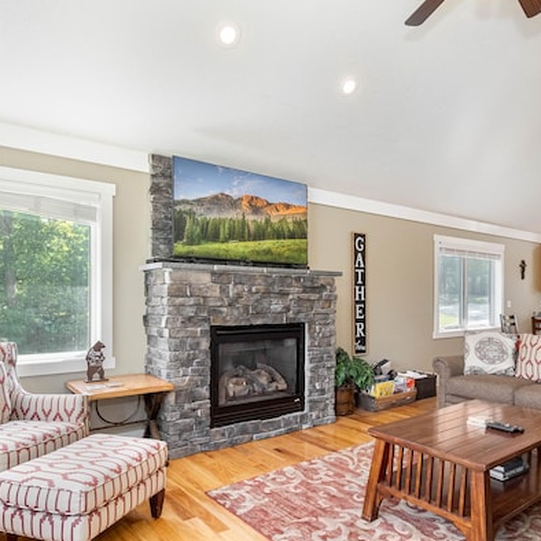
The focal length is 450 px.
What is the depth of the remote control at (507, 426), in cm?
260.2
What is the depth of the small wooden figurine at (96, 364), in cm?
335.9
